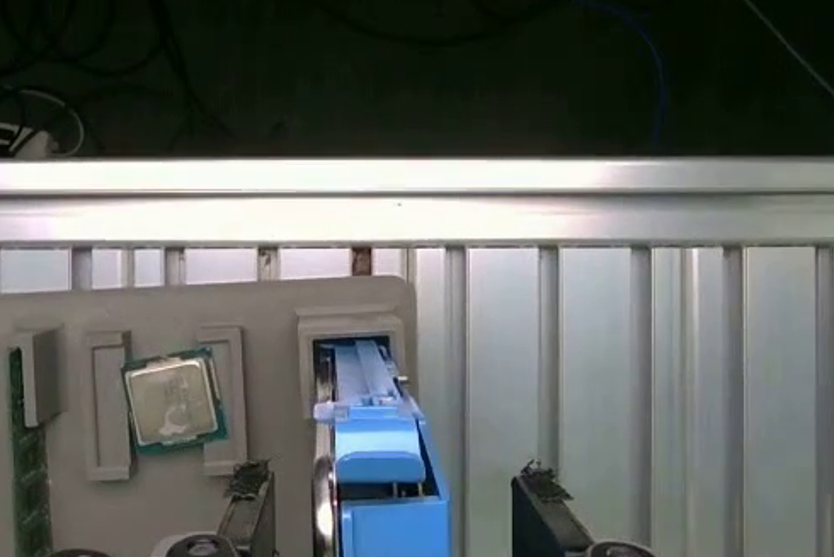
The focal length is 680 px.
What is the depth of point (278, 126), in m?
1.097
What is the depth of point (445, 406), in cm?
28.4
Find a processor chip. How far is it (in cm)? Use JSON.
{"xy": [171, 390], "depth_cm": 26.4}
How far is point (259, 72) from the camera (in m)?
1.096
